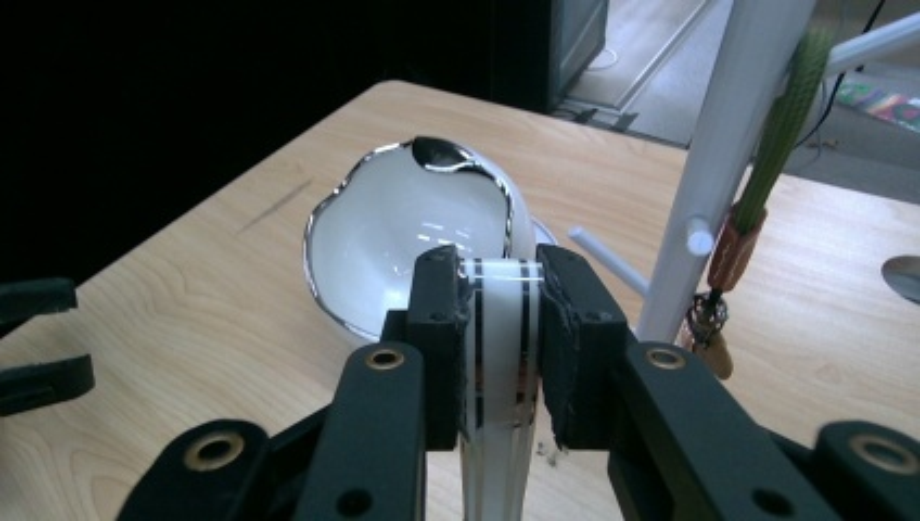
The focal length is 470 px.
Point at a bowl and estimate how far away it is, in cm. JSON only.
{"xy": [424, 198], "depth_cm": 30.2}
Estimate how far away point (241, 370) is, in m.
0.316
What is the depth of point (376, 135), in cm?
50.3
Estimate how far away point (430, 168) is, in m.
0.254
